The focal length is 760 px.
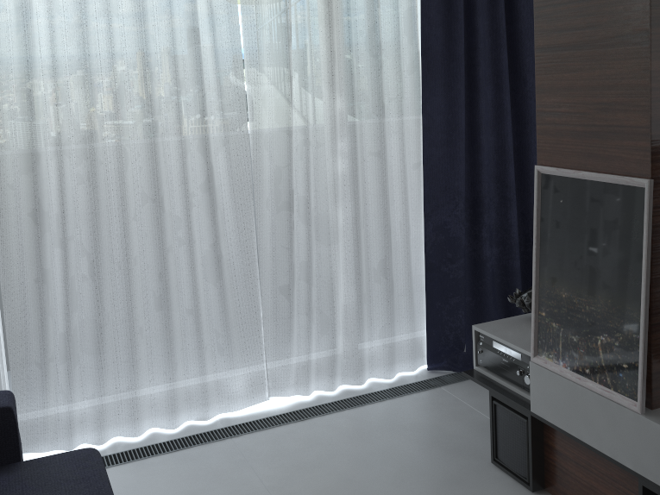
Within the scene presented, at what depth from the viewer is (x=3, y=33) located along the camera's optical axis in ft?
9.72

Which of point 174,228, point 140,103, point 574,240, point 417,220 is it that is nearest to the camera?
point 574,240

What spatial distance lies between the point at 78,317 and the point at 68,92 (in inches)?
38.1

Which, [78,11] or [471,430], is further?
[471,430]

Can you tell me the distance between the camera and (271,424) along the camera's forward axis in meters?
3.58

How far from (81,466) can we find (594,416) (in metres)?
1.70

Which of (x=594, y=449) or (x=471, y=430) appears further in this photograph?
(x=471, y=430)

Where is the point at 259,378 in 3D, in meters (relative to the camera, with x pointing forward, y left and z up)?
(3.69, 0.34, -0.62)

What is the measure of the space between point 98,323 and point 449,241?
70.1 inches

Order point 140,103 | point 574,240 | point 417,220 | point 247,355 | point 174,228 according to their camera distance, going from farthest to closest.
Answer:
point 417,220
point 247,355
point 174,228
point 140,103
point 574,240

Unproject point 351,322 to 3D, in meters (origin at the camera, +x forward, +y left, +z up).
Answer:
(3.85, -0.11, -0.37)

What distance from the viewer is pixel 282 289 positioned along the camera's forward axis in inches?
144

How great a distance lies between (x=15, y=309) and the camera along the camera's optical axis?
10.4 ft

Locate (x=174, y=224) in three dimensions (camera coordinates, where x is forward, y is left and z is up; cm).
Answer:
(341, 70, 10)

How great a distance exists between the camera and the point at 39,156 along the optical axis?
3053 millimetres

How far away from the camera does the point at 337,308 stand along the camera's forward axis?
377 centimetres

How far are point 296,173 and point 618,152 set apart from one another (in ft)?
5.44

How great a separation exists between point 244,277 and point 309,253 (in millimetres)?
331

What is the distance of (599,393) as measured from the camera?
2497mm

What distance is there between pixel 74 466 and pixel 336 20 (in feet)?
7.29

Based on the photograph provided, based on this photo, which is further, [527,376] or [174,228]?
[174,228]

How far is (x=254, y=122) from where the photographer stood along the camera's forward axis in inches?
135

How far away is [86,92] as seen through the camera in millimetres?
3077
